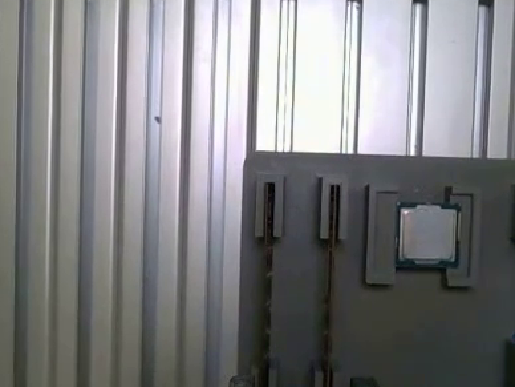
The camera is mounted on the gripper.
Operator: Which half of the frame is the worse place to drop a tool that must not touch the square silver processor at [426, 225], right or left?
Robot: right
Operator: Compared with the right side of the image, does the left side show more or less of the grey parts holder at [422, 330]?
Robot: less
Operator: Would a gripper starting at the left edge of the image have more or less risk of hitting the square silver processor at [426, 225] than one at the right edge?
Robot: less
